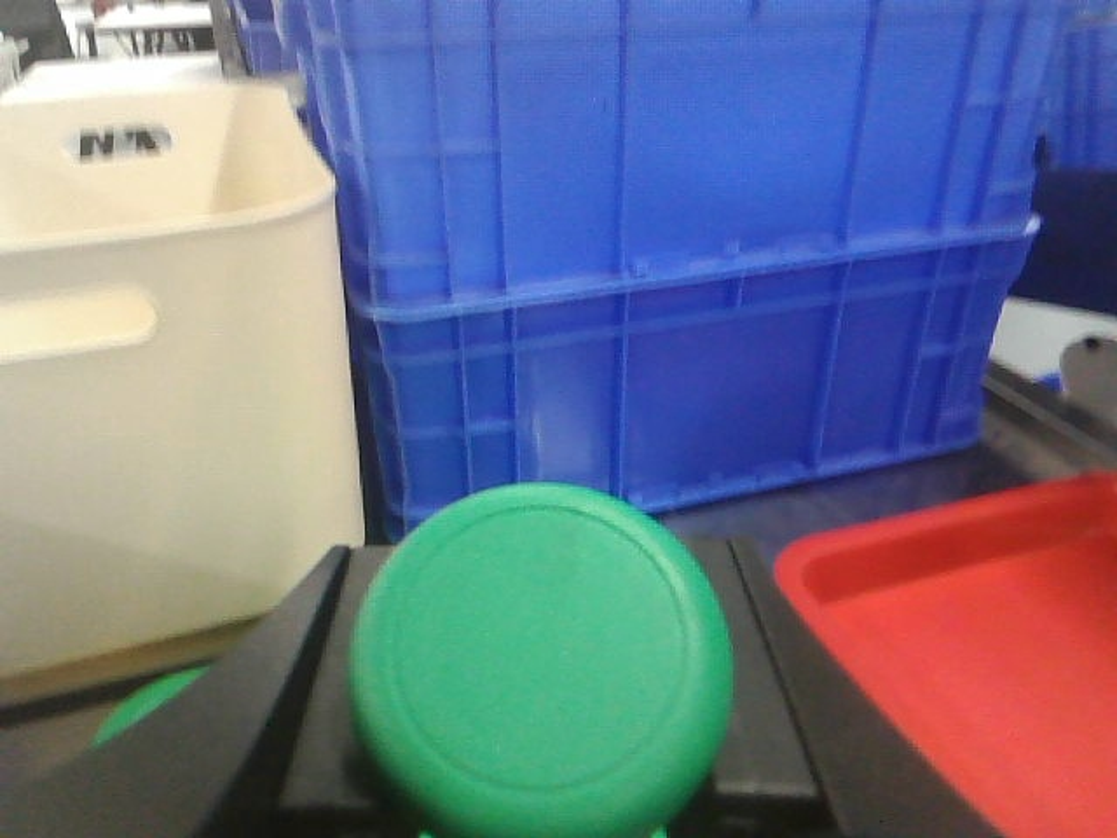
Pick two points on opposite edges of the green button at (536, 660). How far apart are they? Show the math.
True size: about 3.4 cm
Edge pixels: (351, 660), (730, 660)
Apparent size = 730 - 351 = 379 px
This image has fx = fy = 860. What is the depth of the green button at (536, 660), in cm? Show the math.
Depth = focal length * true size / apparent size = 860 * 3.4 / 379 = 7.7 cm
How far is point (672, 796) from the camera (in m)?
0.07
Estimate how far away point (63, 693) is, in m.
0.43
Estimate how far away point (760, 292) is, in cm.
49.1
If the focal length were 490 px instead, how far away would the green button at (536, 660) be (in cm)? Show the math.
Depth = focal length * true size / apparent size = 490 * 3.4 / 379 = 4.4 cm
